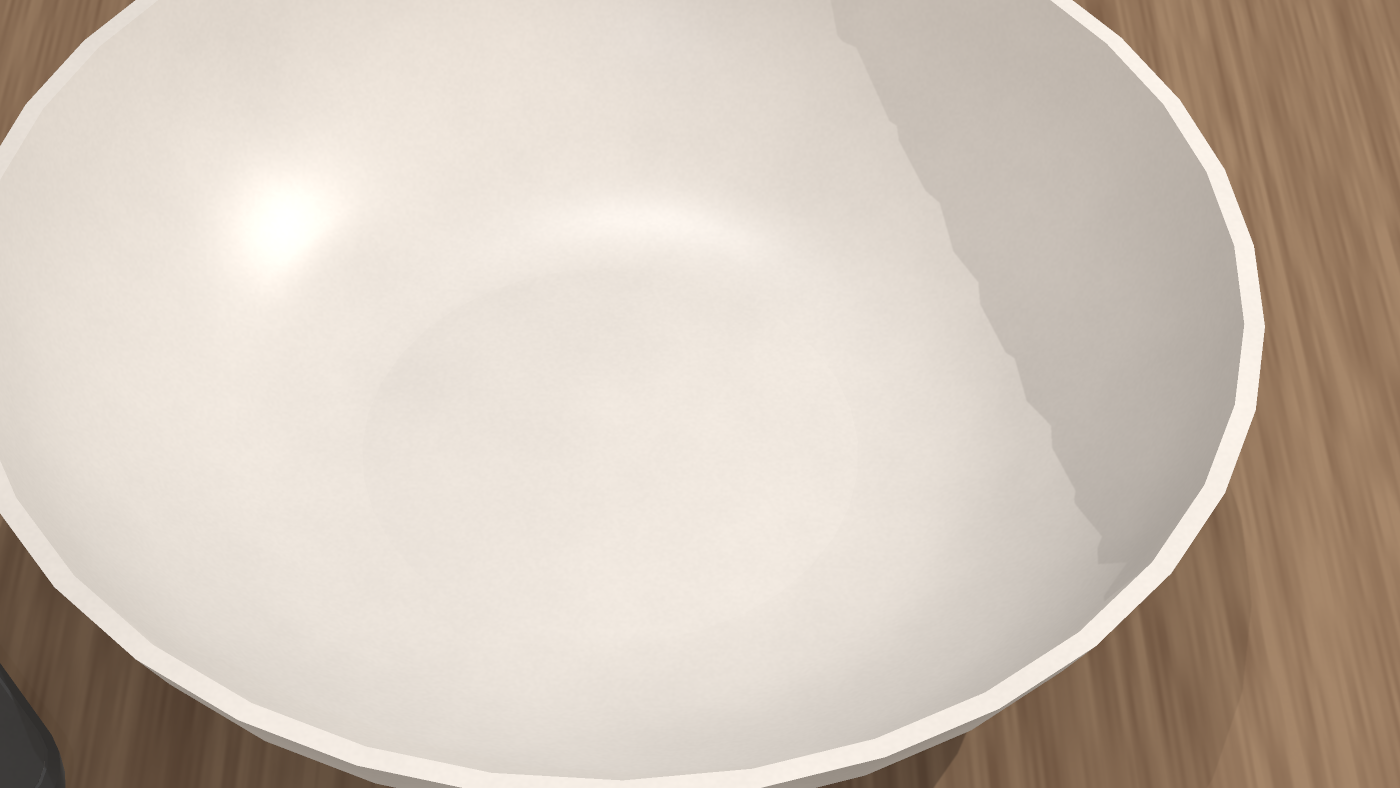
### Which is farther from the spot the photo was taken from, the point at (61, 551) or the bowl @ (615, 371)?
the bowl @ (615, 371)

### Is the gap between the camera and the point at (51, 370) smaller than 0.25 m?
no

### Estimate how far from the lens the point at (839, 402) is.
~0.421 m

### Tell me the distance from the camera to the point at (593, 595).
~0.393 m

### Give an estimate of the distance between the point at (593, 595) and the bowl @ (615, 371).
~0.047 m

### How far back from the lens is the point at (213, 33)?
~0.426 m

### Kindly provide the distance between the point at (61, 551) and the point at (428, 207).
~0.118 m

